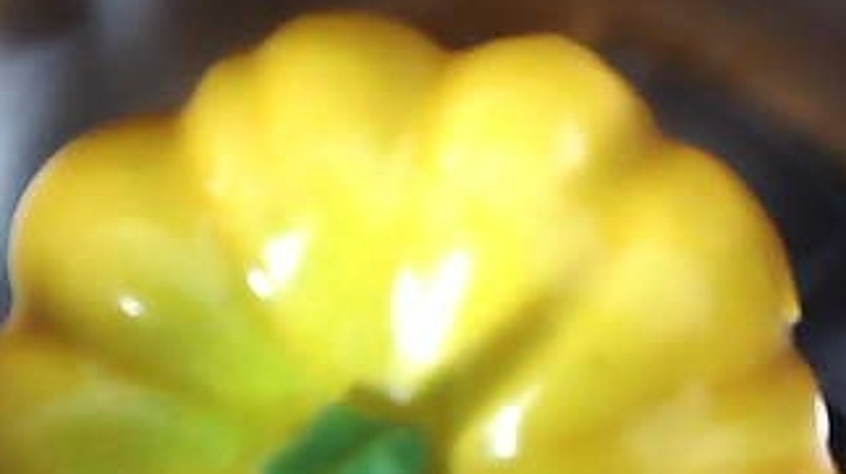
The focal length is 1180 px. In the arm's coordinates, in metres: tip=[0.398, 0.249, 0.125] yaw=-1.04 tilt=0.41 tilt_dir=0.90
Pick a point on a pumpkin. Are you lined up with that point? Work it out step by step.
Pumpkin: at (396, 443)
Where the gripper would land: (399, 434)
Error right in the picture ≈ 0.006 m
Error up in the picture ≈ 0.009 m
Picture right, in the arm's axes = (cos(yaw), sin(yaw)) = (cos(-1.04), sin(-1.04)) = (0.506, -0.862)
Picture up, in the arm's axes = (-sin(yaw), cos(yaw)) = (0.862, 0.506)
Move = error right · picture right + error up · picture up = 0.006 · (0.506, -0.862) + 0.009 · (0.862, 0.506) = (0.011, -0.001) m
New position = tip + move = (0.398, 0.249) + (0.011, -0.001) = (0.409, 0.248) m
Distance to move = √(0.011² + (-0.001)²) = 0.011 m
Lined up (within 0.02 m)? 0.011 < 0.02, so yes
